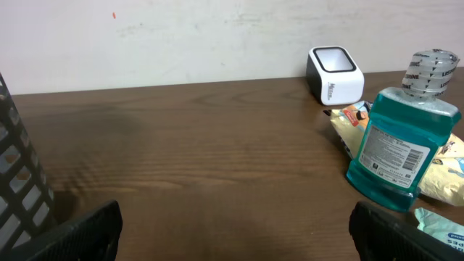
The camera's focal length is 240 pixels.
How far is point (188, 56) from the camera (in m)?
0.565
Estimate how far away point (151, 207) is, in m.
0.289
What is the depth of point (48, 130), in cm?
44.0
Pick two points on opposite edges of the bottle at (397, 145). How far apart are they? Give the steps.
Actual size: about 17.2 cm
Opposite edges: (369, 197), (449, 52)
Size in the image = sqrt((449 - 369)^2 + (197 - 52)^2) = 166 px
